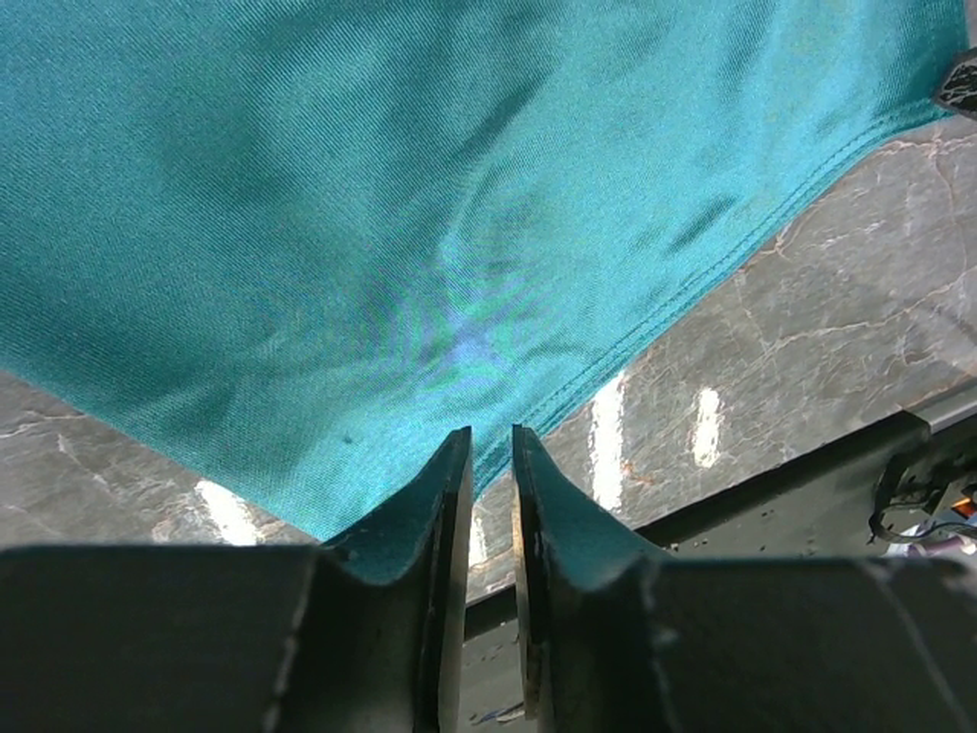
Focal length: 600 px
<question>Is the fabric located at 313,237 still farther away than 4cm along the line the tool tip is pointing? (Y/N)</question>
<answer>N.</answer>
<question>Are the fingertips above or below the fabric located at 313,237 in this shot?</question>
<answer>Below.</answer>
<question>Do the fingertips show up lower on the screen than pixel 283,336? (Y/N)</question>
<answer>Y.</answer>
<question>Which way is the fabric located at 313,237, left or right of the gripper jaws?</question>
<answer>Left.</answer>
